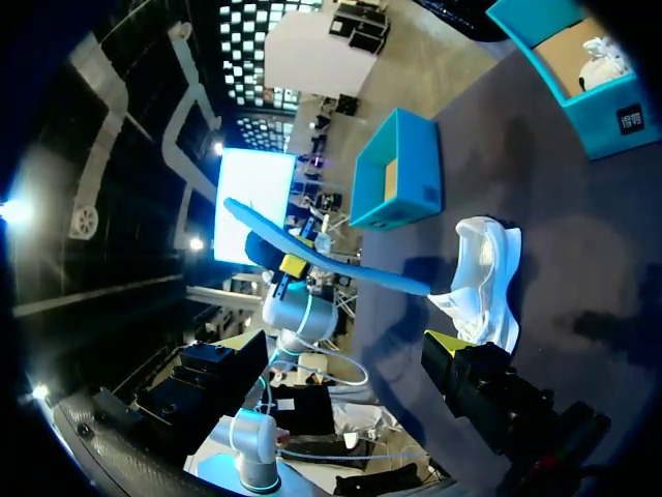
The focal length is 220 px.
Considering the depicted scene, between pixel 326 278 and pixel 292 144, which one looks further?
pixel 292 144

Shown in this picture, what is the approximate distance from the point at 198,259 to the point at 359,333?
6298mm

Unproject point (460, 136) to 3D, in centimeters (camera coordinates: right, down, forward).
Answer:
(29.8, -30.6, 44.6)

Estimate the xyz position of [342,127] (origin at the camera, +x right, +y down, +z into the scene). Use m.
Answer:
(-0.076, -3.723, 5.645)

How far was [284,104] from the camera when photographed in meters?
5.255

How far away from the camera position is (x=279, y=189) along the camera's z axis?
67.12 inches

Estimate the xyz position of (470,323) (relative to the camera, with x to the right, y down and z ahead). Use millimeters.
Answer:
(183, 101, 271)

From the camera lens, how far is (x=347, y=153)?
4847 mm

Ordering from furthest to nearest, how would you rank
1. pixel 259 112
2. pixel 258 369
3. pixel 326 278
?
pixel 259 112 > pixel 326 278 > pixel 258 369

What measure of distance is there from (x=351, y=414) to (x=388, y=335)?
76.4cm

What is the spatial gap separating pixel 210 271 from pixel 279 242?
6770 mm

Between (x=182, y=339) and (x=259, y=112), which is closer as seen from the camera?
(x=182, y=339)

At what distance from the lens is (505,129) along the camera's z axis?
1.002 ft

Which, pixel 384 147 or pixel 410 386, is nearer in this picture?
pixel 410 386

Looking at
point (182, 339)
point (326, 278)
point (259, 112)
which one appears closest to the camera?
point (326, 278)

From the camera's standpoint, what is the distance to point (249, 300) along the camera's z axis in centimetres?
561.8

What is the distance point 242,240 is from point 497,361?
1979 mm

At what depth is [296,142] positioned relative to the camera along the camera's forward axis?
593.8 cm

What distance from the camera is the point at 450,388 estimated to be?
0.072 m

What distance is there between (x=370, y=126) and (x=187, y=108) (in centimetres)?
477.0

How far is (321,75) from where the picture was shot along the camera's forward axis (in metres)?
4.156

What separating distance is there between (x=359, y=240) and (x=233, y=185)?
89.16 inches

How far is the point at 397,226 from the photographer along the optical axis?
0.734 m
